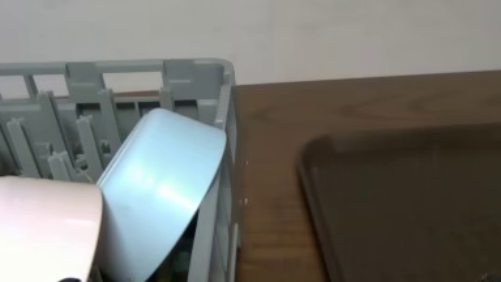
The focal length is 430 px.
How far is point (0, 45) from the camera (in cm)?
55.4
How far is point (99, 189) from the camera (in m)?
0.22
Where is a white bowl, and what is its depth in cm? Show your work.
Location: (153, 183)
Edge pixels: (107, 168), (190, 220)
Size in pixels = √((190 − 107)² + (220 − 168)²) = 98 px
Physical size ≈ 5.4 cm
Distance from the camera = focal length × physical size / size in pixels = 430 × 5.4 / 98 = 23.7 cm
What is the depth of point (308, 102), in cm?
56.0
